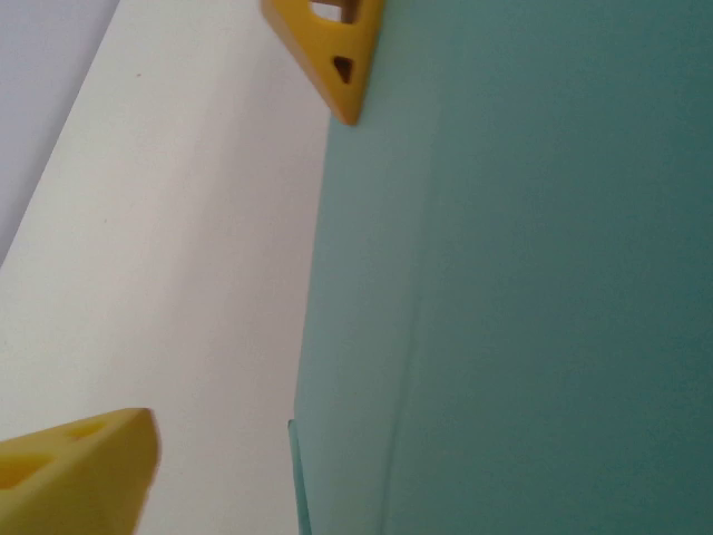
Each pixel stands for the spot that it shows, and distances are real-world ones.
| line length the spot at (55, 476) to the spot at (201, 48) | 382 mm |
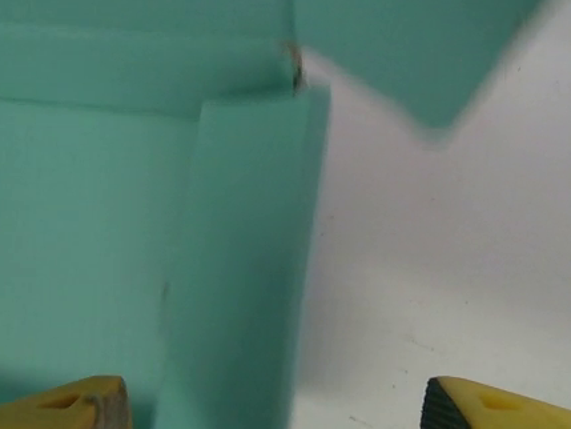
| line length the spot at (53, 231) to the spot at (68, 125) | 38 mm |
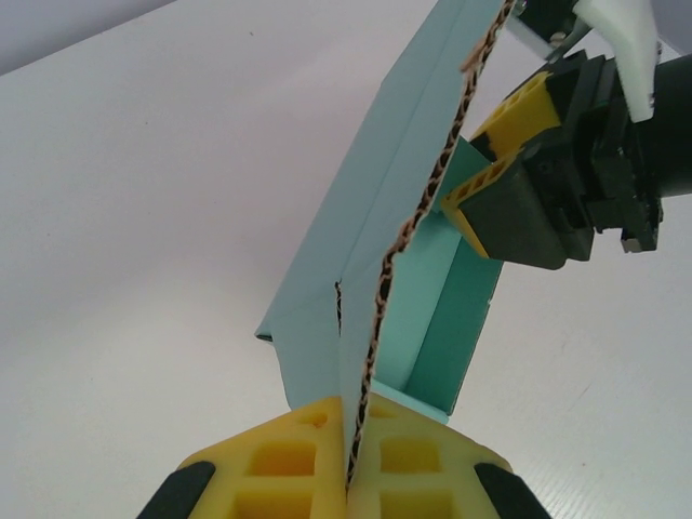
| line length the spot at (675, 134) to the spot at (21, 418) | 375 mm |
